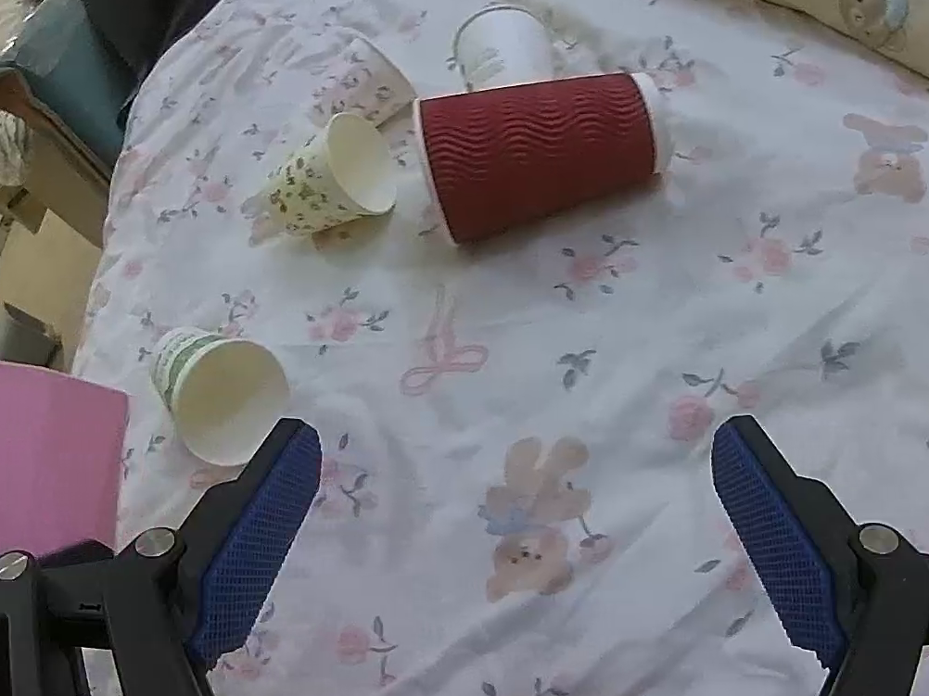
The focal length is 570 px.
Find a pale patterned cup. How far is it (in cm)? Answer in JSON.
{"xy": [375, 82], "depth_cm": 38.4}
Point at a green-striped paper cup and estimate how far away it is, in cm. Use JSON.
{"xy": [220, 393], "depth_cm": 27.2}
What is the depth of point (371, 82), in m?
0.383
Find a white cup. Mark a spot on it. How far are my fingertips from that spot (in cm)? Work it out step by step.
Where the fingertips would meet: pixel (520, 429), depth ≈ 12.9 cm
White cup: pixel (504, 47), depth ≈ 34.4 cm
Ahead = object depth − fingertip depth = 34.4 − 12.9 = 21.5 cm
Right of the fingertips ≈ -0.8 cm
Down from the fingertips ≈ -17.9 cm
Straight-line distance = √(ahead² + right² + down²) = √(21.5² + (-0.8)² + (-17.9)²) = 28.0 cm
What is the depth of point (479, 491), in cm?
25.0
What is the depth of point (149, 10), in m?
0.640
